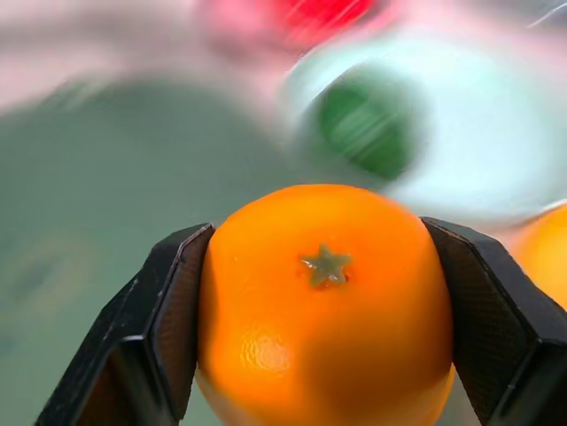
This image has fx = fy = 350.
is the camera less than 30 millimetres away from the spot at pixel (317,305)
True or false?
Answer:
false
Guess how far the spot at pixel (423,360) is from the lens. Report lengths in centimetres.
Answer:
The depth is 7.0 centimetres.
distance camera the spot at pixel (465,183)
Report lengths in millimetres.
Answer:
237 millimetres or so.
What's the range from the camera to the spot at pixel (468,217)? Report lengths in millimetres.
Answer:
Looks like 217 millimetres.
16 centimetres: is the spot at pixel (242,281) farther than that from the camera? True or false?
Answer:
false
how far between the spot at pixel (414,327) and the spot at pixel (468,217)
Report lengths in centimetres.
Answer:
Somewhere around 17.3 centimetres.
